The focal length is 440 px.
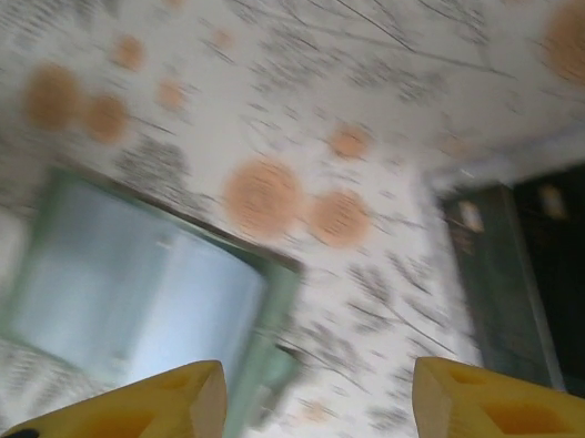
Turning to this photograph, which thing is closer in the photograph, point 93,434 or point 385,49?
point 93,434

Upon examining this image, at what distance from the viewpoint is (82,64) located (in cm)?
25.7

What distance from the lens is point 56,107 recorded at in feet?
0.859

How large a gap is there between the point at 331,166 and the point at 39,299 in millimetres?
191

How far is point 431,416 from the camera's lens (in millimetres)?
80

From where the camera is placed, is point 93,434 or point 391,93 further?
point 391,93

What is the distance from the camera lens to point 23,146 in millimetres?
268

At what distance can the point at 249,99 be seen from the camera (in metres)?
0.229

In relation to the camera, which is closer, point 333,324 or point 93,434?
point 93,434

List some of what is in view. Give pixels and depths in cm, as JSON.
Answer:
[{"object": "cards", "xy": [205, 292], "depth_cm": 23.3}, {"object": "holder", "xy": [144, 286], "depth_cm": 24.3}]

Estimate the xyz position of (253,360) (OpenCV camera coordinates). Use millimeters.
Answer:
(-20, 74, 226)

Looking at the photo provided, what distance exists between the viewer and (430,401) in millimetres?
81

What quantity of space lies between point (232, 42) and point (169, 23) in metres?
0.040

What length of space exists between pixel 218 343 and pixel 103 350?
0.233 ft

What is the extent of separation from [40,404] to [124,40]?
219 mm

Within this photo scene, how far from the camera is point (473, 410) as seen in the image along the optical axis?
6.6 cm

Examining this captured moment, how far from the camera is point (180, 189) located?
0.239 m

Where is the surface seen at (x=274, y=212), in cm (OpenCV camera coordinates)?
(-0.9, -0.3, 22.4)
